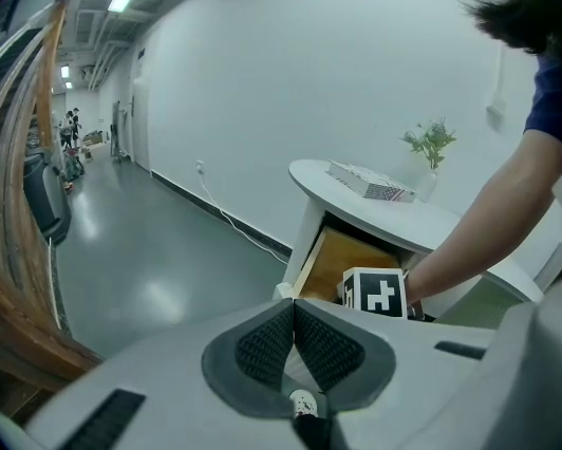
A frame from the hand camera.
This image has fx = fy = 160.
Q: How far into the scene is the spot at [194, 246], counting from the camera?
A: 109.2 cm
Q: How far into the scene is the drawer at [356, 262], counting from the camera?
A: 42.0 cm
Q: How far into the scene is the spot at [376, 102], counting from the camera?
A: 53.8 cm
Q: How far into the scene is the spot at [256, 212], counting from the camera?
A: 115.3 cm
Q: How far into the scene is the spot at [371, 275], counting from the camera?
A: 17.0 cm
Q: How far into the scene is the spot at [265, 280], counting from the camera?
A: 100.1 cm
